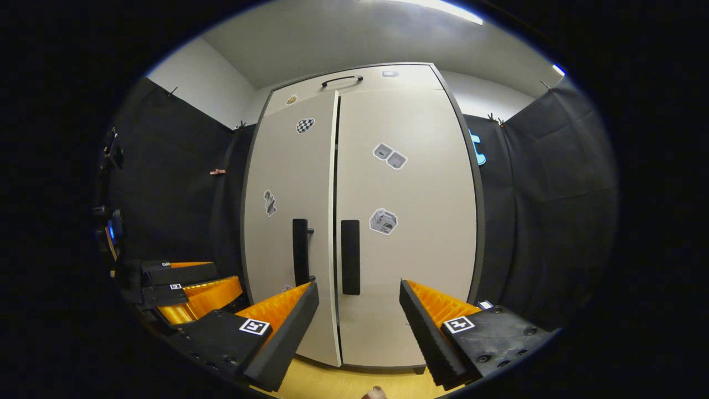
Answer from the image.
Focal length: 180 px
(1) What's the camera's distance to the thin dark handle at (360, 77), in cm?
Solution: About 35.6 cm.
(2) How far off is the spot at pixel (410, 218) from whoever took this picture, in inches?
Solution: About 10.1 in.
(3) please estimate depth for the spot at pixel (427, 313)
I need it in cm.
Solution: About 8.0 cm.
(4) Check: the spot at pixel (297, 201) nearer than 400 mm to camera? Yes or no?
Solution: Yes.
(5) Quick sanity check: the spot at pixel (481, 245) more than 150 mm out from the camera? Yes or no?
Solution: Yes.
